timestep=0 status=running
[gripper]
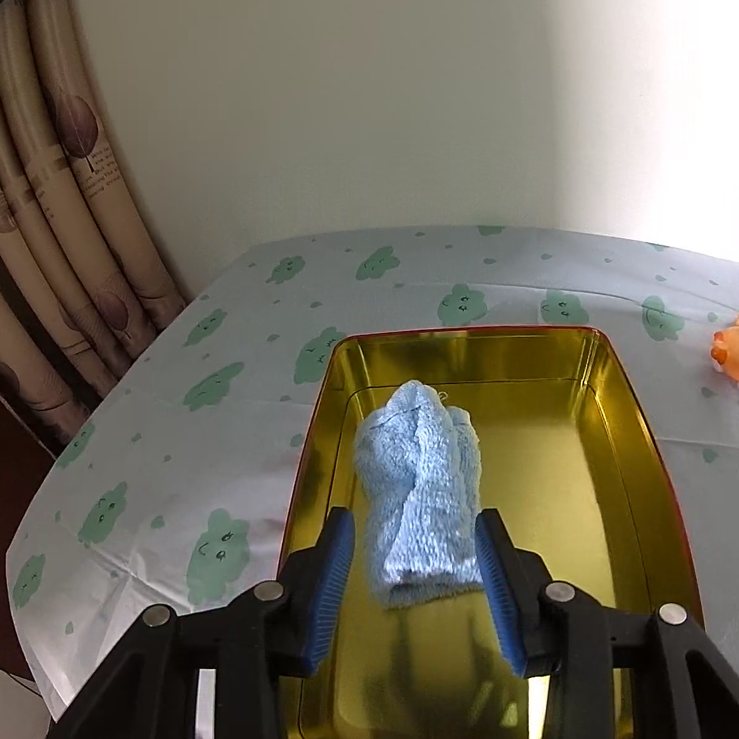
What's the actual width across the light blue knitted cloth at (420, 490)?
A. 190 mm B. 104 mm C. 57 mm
C
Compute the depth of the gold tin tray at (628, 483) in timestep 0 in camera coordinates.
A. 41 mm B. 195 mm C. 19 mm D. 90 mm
B
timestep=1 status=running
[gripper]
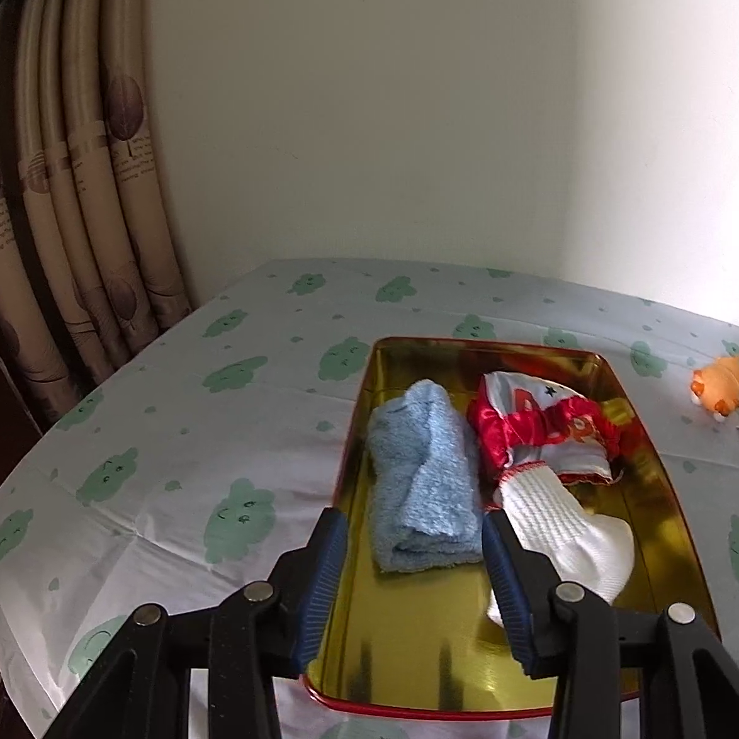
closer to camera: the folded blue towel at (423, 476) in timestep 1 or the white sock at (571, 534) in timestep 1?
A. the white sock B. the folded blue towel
A
